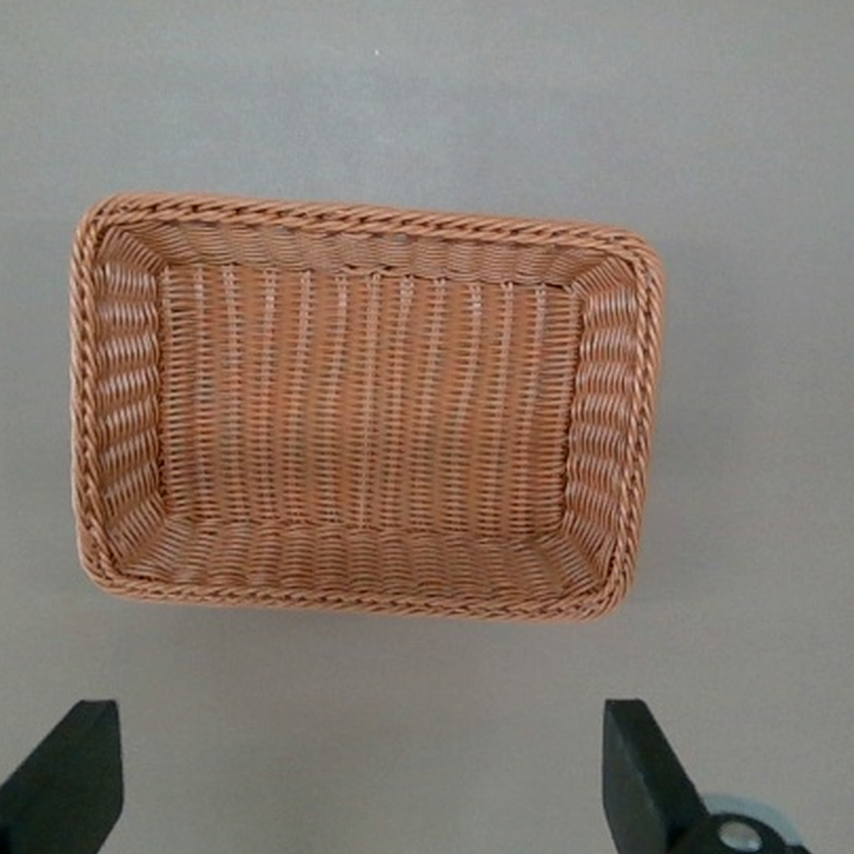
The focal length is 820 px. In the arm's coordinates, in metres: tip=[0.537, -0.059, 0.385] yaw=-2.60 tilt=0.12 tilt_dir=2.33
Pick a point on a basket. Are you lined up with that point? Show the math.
Basket: at (370, 410)
Going straight down, the gripper lands at: (384, 386)
Error right in the image ≈ -0.010 m
Error up in the image ≈ -0.015 m
Image right, in the arm's axes = (cos(yaw), sin(yaw)) = (cos(-2.60), sin(-2.60)) = (-0.857, -0.516)
Image up, in the arm's axes = (-sin(yaw), cos(yaw)) = (0.516, -0.857)
Move = error right × image right + error up × image up = -0.010 × (-0.857, -0.516) + (-0.015) × (0.516, -0.857) = (0.001, 0.018) m
Target = tip + move = (0.537, -0.059) + (0.001, 0.018) = (0.538, -0.041) m
Length of the move = √(0.001² + 0.018²) = 0.018 m
Lined up (within 0.02 m)? 0.018 < 0.02, so yes
